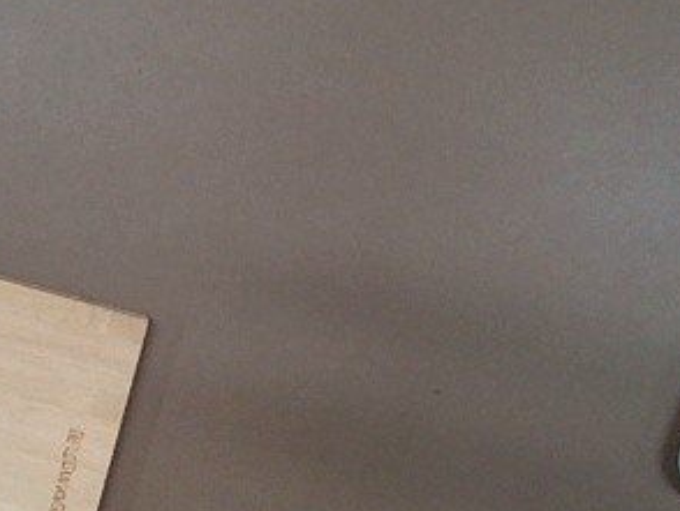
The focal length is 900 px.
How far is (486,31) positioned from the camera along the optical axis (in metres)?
0.595

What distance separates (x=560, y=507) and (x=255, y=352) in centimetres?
24.0

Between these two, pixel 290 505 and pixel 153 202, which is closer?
pixel 153 202

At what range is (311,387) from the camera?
0.605m

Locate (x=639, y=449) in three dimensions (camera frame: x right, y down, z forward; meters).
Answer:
(0.203, 0.134, 0.647)

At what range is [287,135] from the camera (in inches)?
22.93

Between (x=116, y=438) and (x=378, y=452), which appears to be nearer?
(x=116, y=438)

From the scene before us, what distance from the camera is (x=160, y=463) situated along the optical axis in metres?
0.594

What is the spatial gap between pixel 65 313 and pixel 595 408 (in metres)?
0.363

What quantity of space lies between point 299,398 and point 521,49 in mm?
268

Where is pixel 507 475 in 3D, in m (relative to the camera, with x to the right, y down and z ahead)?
(0.113, 0.151, 0.634)

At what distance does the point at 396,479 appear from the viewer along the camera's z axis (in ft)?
2.041

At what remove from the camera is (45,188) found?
56.0 cm

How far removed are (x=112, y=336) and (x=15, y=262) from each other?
0.080 meters

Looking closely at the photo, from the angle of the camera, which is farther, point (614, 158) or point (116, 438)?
point (614, 158)

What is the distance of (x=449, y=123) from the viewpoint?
59.8 cm

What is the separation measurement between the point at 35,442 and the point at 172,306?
128 millimetres

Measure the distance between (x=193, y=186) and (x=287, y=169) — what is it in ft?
0.204

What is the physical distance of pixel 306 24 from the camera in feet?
1.889

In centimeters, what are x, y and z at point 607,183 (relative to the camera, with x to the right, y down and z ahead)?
(17.2, -4.6, 62.0)

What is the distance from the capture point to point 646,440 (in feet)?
2.122
